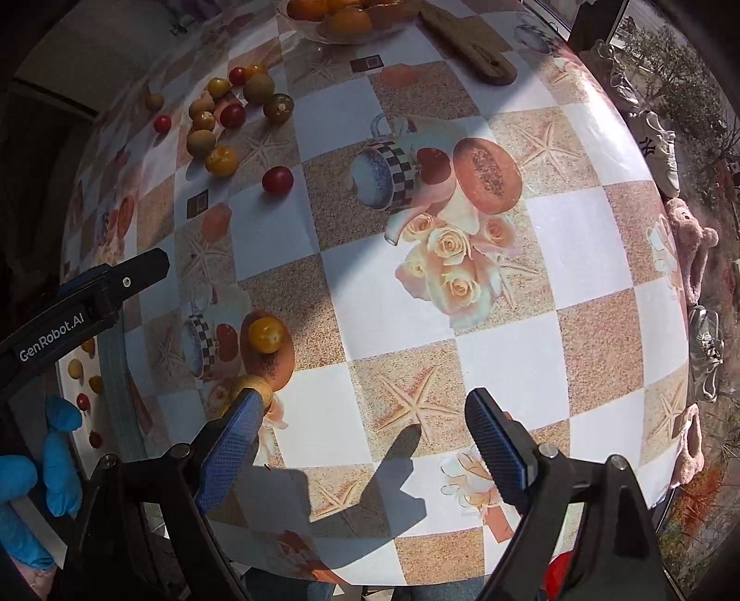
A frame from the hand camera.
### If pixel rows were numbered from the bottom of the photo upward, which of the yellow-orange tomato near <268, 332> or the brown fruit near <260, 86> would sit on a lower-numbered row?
The yellow-orange tomato.

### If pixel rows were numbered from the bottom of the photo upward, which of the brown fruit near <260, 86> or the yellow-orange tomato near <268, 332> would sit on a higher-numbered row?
The brown fruit.

